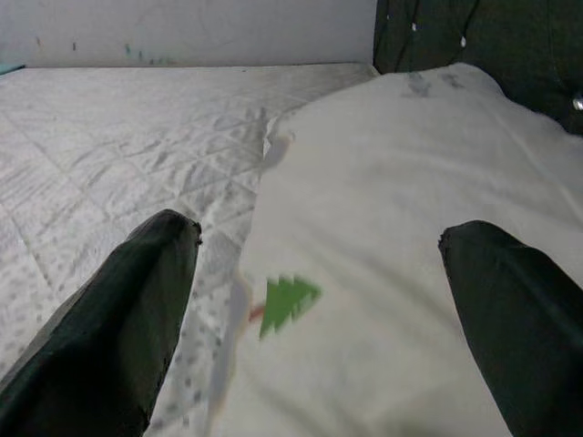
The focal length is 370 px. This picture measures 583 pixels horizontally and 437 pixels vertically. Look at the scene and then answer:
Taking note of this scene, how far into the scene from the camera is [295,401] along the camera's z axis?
0.584 feet

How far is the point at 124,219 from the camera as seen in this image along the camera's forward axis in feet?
1.679

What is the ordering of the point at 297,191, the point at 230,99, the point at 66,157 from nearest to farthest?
the point at 297,191
the point at 66,157
the point at 230,99

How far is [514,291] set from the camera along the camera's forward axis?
7.1 centimetres

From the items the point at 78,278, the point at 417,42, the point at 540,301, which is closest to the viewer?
the point at 540,301

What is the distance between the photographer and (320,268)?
0.738 feet

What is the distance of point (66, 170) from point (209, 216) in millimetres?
306

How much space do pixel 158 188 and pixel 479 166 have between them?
0.475m

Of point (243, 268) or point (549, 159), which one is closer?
point (549, 159)

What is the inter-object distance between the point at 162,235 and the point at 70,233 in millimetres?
484

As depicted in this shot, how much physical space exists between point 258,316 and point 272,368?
40 mm

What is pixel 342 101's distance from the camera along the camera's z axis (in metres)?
0.431

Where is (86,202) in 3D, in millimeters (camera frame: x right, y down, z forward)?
(-307, -17, 551)

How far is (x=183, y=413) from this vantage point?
292 millimetres

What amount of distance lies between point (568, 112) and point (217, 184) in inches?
17.92

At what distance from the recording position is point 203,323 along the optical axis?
36.5 centimetres

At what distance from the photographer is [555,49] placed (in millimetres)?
382

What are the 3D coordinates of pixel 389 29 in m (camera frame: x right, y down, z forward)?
(0.254, -0.490, 0.984)

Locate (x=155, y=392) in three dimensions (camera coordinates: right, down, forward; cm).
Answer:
(-2.8, 3.6, 7.6)

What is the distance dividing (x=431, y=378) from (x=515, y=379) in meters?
0.088

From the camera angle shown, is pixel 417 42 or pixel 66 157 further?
pixel 417 42

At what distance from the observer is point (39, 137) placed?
2.501 ft
